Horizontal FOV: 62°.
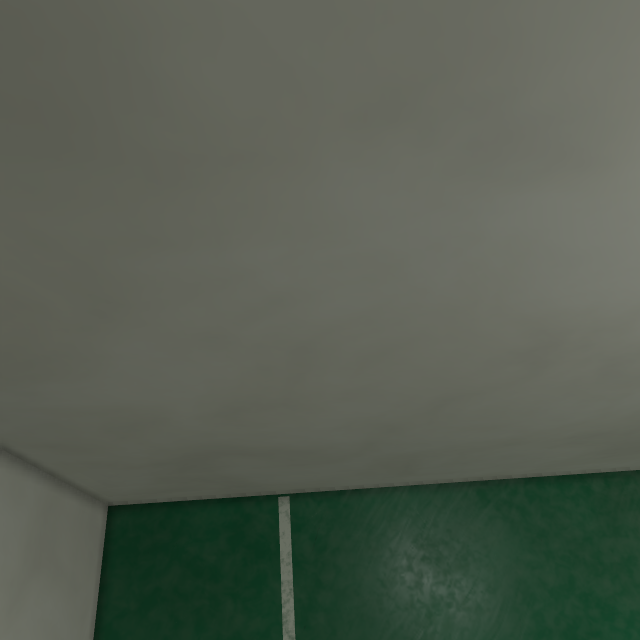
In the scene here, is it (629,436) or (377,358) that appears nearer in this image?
(377,358)

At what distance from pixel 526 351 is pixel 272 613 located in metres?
1.34

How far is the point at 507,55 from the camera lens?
0.42m

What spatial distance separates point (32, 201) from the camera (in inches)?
20.92

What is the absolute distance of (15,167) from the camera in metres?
0.49

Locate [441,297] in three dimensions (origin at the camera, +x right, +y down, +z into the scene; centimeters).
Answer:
(17.2, -3.2, 76.0)

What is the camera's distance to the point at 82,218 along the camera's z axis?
55.9 cm

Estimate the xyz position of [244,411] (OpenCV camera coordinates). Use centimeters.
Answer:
(-15.9, 19.3, 112.9)

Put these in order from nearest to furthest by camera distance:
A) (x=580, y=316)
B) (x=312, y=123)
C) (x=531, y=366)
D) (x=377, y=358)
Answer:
(x=312, y=123), (x=580, y=316), (x=377, y=358), (x=531, y=366)

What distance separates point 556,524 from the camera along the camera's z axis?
193.5cm

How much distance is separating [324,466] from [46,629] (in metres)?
0.85

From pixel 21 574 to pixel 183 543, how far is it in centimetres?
63.9

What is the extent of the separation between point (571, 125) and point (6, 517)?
138.1 cm

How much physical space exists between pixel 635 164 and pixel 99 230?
56.4cm

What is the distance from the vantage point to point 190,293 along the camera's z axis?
70.3 centimetres

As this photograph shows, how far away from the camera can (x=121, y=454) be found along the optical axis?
135.1 cm

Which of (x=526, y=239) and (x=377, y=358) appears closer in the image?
(x=526, y=239)

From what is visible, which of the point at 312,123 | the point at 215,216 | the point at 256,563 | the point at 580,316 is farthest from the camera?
the point at 256,563

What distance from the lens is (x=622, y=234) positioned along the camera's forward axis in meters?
0.65

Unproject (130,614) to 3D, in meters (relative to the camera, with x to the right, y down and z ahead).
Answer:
(-0.624, 0.969, 1.762)

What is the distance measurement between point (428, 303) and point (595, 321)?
0.997ft

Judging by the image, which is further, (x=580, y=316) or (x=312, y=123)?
(x=580, y=316)

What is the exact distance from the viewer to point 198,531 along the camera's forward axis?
188.9cm
